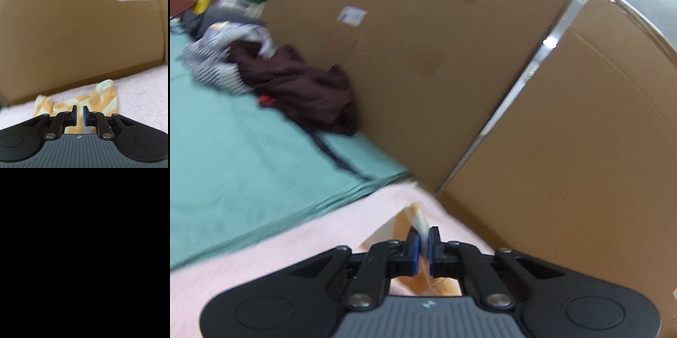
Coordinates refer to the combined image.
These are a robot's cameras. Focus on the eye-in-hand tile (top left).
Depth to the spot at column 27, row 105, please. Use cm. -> 32.7 centimetres.
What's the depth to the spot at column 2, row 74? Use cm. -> 26.2 centimetres.
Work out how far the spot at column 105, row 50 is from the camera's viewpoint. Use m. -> 0.222 metres.
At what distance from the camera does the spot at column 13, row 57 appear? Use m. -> 0.230 metres.
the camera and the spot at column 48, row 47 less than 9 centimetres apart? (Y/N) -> N.
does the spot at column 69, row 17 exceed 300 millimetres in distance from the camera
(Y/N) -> N.
